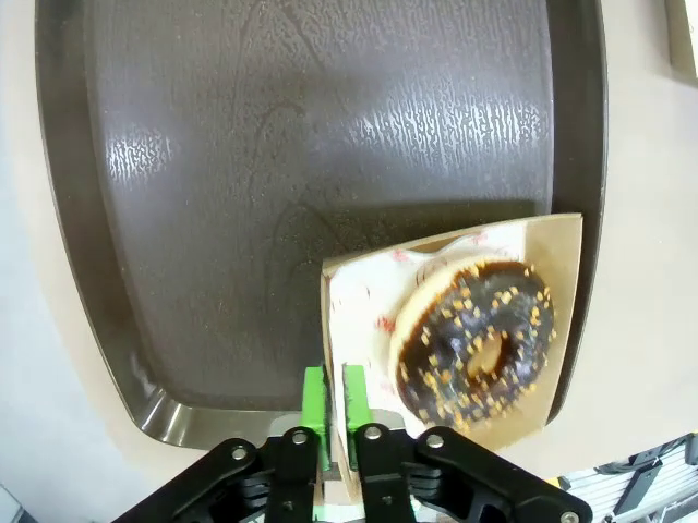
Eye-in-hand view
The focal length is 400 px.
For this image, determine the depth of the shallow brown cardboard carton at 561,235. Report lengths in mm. 173mm.
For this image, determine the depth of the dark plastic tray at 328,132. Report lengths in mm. 181mm.
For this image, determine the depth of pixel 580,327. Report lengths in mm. 189mm.
